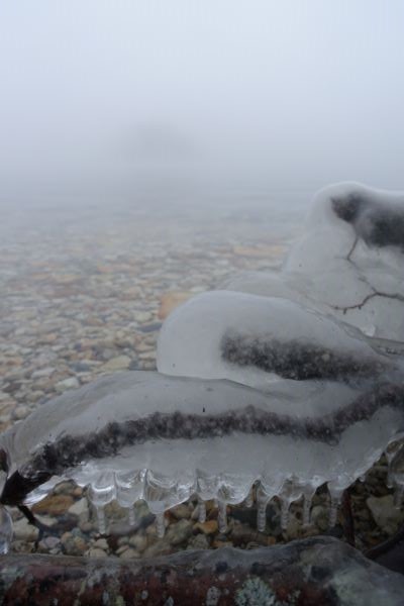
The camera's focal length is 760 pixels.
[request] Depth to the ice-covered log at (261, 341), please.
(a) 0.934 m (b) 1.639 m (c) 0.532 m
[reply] a
